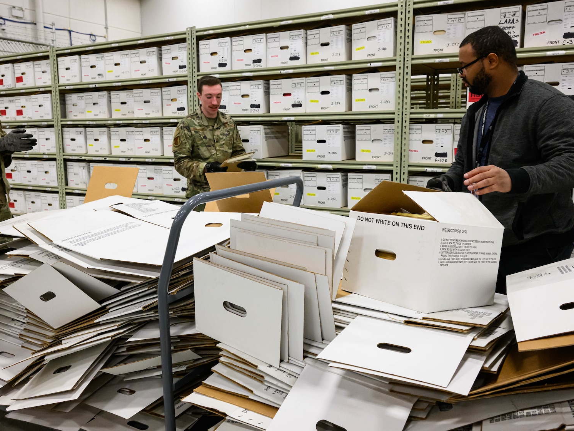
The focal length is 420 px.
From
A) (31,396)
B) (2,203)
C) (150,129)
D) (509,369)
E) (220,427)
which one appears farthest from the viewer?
(150,129)

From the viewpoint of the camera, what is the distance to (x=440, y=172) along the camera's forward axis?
3027mm

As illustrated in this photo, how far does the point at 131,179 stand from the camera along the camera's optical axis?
93.3 inches

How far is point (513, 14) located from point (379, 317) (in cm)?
250

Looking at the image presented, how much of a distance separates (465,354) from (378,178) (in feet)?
7.74

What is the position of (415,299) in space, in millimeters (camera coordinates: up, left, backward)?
(-204, -314, -1036)

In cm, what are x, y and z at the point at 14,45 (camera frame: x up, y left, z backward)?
(273, 437, -663)

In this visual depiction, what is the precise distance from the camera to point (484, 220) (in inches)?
41.2

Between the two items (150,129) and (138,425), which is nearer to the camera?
(138,425)

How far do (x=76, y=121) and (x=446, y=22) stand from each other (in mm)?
3813

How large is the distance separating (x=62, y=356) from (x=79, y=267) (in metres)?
0.32

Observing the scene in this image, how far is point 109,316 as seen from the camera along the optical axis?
4.15ft

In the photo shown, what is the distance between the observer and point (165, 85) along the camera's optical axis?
4.17 m

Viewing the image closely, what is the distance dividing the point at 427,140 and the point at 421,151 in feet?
0.30

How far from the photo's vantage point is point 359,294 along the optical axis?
116cm

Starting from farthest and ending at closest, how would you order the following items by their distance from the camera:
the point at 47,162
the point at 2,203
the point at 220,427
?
1. the point at 47,162
2. the point at 2,203
3. the point at 220,427

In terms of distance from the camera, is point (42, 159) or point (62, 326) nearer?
point (62, 326)

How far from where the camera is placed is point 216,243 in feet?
4.63

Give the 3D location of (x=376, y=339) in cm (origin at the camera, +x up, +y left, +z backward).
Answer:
(-26, -19, -90)

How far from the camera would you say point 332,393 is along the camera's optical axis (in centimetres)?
91

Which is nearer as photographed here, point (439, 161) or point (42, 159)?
point (439, 161)

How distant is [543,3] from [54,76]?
15.2 ft

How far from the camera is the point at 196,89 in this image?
3737mm
